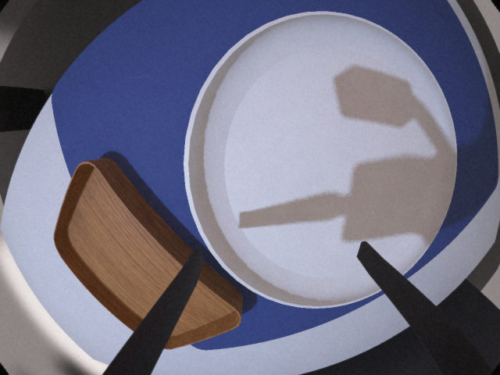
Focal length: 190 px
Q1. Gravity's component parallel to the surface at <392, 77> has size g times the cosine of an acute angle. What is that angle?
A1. approx. 90°

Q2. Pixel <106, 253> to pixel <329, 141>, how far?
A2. approx. 23.4 cm

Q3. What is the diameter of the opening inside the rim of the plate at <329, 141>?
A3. approx. 22.7 cm

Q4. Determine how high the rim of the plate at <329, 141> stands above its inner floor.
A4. approx. 1.8 cm

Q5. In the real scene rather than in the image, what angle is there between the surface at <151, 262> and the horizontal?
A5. approx. 0°

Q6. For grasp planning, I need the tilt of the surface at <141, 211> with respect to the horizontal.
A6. approx. 90°

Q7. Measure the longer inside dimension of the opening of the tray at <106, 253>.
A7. approx. 19.4 cm

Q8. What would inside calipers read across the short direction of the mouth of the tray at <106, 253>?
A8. approx. 15.2 cm

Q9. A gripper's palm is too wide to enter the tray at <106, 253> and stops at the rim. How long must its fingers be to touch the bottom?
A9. approx. 2.2 cm

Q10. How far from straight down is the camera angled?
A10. approx. 13°

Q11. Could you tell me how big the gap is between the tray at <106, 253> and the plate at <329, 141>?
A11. approx. 2.2 cm

